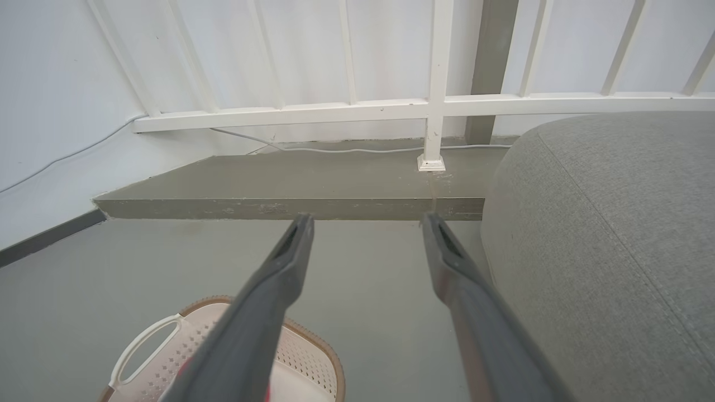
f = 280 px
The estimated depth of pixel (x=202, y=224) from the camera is 78 cm.
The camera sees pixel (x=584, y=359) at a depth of 21 cm.
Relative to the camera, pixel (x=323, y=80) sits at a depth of 89 cm.
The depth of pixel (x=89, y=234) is 80 cm.
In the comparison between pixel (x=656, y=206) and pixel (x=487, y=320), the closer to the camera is pixel (x=487, y=320).
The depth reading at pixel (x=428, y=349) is 46 cm.
